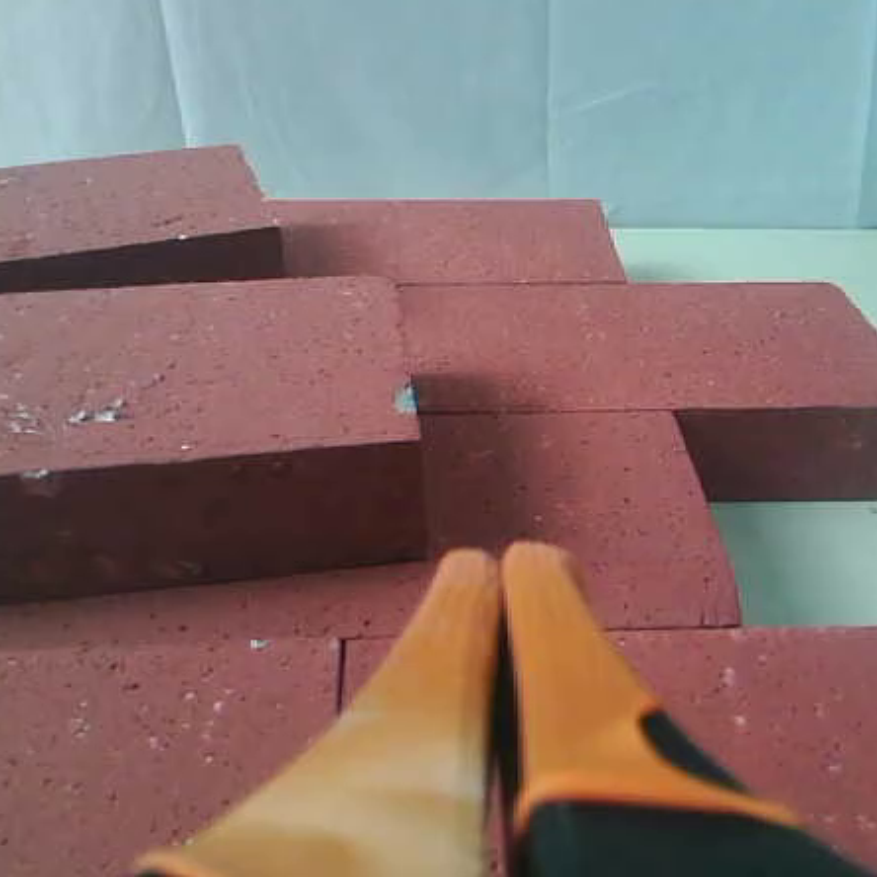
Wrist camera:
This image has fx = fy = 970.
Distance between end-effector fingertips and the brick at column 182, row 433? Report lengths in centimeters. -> Around 20.5 cm.
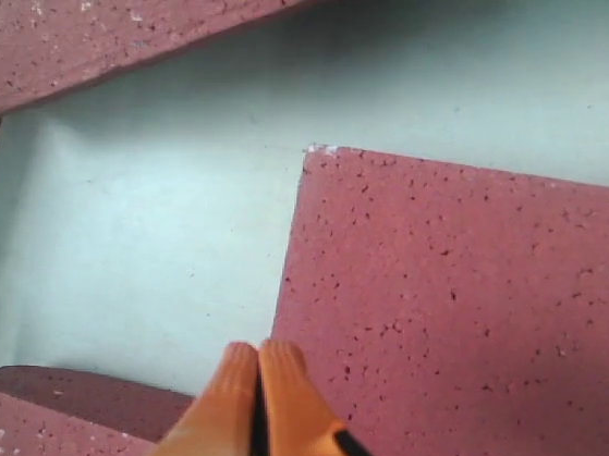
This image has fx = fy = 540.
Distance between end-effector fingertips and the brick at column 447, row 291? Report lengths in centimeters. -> Around 8.1 cm.
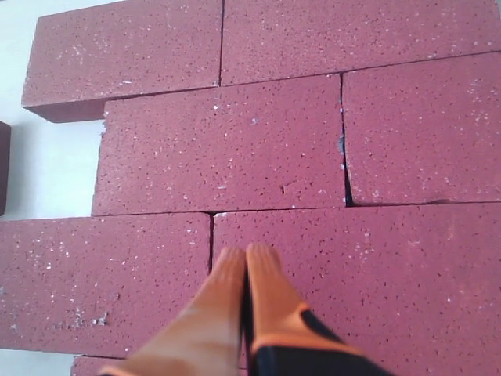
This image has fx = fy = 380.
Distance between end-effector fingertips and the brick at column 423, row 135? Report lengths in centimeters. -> Around 23.5 cm.
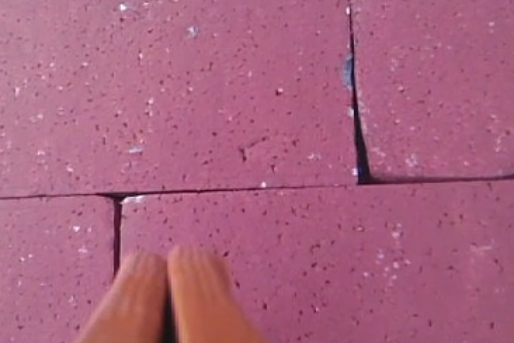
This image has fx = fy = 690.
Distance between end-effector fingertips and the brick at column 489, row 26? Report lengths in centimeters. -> Around 24.2 cm.
